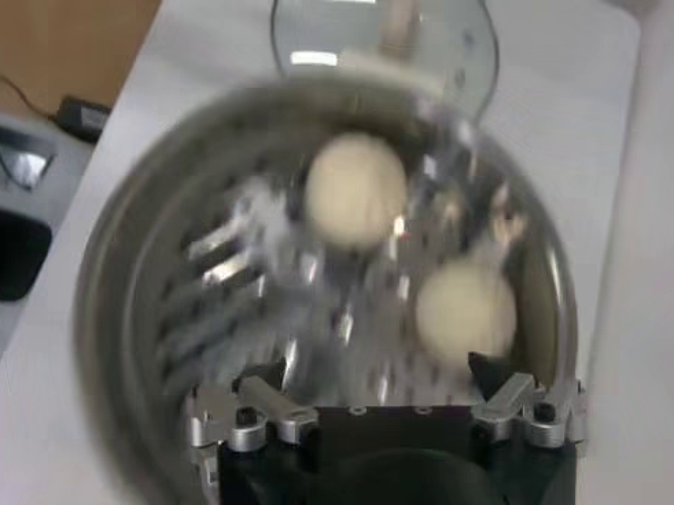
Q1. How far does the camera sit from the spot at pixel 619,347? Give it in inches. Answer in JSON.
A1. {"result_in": 19}

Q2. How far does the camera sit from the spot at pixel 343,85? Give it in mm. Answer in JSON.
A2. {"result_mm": 289}

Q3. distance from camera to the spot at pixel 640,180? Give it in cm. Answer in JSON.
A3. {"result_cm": 53}

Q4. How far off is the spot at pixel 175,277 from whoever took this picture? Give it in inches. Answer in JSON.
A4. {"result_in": 13}

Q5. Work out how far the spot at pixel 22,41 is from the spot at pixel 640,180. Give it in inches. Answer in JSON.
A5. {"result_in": 56}

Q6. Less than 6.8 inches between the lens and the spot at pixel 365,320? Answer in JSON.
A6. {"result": false}

